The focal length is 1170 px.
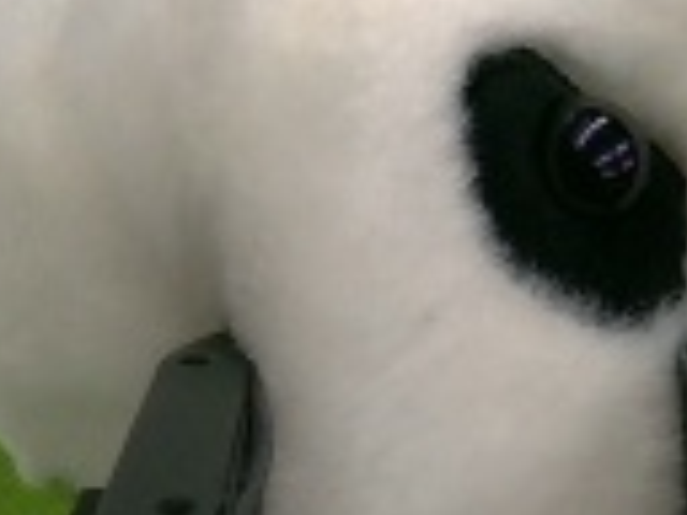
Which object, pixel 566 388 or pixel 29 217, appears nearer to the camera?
pixel 566 388

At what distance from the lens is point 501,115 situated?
0.376 feet

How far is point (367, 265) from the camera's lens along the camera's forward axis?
112mm

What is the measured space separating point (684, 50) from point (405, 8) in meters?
0.029

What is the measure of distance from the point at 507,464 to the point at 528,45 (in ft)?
0.134

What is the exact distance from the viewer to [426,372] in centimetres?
11.2

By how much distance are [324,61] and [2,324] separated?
0.170ft

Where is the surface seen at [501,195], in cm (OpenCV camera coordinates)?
(1.5, -0.6, 11.4)

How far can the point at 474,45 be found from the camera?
114 mm

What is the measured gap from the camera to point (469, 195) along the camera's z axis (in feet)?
0.370

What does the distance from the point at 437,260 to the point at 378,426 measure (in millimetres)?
17

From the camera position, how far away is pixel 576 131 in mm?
117

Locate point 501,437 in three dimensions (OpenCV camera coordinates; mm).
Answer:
(15, 17, 111)

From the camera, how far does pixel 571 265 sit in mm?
116

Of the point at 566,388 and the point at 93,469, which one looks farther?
the point at 93,469

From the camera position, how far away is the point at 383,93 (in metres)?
0.111

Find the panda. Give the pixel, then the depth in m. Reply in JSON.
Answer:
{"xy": [517, 260], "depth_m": 0.114}
